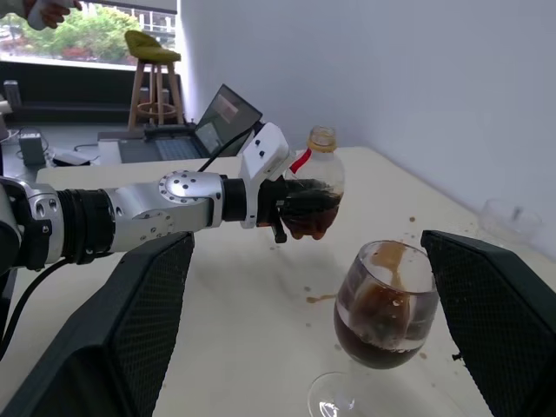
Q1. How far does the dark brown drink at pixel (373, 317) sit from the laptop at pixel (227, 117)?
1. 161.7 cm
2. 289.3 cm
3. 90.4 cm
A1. 3.

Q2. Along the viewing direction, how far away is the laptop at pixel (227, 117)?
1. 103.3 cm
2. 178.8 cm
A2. 1.

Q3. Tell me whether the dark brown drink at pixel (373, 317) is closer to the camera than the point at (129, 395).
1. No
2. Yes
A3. 1.

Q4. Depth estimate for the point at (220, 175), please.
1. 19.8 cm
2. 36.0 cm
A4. 2.

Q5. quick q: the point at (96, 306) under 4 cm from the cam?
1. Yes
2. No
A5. 2.

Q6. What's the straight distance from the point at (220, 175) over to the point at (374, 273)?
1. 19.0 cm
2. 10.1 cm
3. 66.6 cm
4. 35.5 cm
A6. 1.

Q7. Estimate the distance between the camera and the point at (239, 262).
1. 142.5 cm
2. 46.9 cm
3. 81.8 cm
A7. 2.

